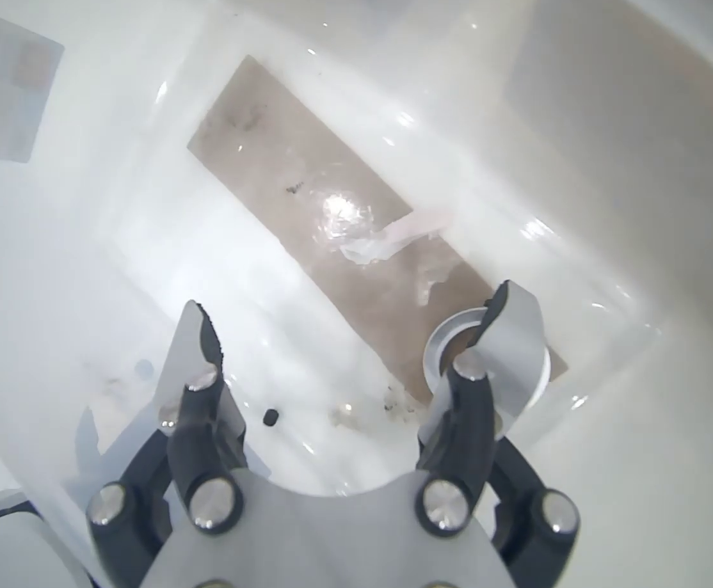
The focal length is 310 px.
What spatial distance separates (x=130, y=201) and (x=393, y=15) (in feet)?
0.575

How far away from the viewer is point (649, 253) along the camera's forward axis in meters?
0.123

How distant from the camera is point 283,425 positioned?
17.2cm

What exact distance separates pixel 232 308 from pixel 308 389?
6.3cm

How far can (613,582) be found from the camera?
0.142 meters

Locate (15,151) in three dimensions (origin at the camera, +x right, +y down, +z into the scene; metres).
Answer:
(-0.162, -0.068, 0.124)

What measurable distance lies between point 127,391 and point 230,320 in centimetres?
6.3

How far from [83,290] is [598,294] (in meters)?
0.263

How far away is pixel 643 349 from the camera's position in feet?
0.418

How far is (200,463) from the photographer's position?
63mm

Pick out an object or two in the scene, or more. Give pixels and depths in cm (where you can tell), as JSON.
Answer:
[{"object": "clear plastic bin", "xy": [565, 70]}, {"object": "silver metal ring", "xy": [441, 349]}, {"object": "brown strip", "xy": [311, 214], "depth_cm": 15.1}]

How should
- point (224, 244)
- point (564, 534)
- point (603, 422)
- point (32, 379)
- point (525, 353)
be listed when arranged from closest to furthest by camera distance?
point (564, 534), point (525, 353), point (32, 379), point (603, 422), point (224, 244)

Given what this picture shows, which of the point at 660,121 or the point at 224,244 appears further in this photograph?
the point at 224,244

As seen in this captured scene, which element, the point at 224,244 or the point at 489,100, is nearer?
the point at 489,100

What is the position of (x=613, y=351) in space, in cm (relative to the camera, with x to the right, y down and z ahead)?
(10.7, 2.4, 13.0)

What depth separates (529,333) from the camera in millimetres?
87

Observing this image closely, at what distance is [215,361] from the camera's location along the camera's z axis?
89mm

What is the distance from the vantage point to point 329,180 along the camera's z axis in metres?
0.147
